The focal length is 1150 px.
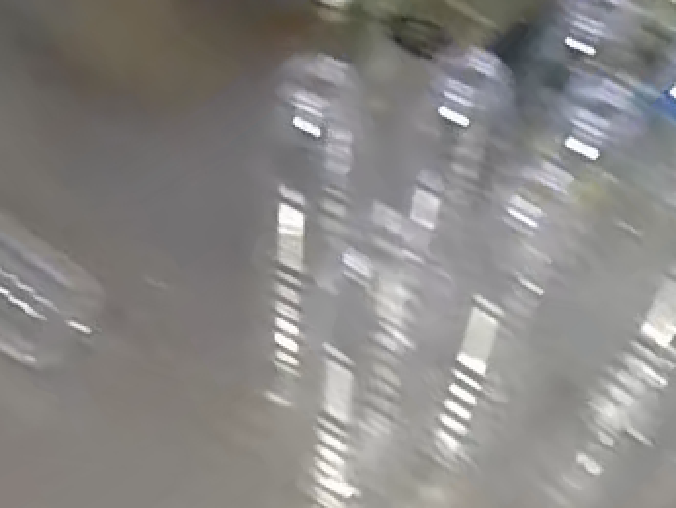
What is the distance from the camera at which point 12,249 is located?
0.652 metres

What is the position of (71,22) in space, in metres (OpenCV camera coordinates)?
(-0.208, -0.181, 0.888)

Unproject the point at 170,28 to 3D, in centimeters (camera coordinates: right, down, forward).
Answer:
(-13.1, -17.7, 89.6)

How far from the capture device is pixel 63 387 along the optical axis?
0.650m

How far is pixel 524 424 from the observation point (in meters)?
0.634

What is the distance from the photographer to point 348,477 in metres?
0.621

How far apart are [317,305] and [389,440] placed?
0.087 m

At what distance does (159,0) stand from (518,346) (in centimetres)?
42.9

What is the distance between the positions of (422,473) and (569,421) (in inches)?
3.33

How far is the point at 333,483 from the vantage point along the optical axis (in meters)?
0.603

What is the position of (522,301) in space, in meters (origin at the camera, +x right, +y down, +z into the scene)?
(0.095, 0.024, 0.595)

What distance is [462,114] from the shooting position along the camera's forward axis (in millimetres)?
537

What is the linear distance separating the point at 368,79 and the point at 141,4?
187mm

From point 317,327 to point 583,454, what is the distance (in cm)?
17.7

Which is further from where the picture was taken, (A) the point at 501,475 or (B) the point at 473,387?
(A) the point at 501,475

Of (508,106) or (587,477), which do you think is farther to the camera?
(587,477)

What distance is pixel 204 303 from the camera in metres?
0.656

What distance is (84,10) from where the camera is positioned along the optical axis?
89.0 centimetres

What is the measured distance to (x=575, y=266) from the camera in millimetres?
629

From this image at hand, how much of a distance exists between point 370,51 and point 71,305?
350mm
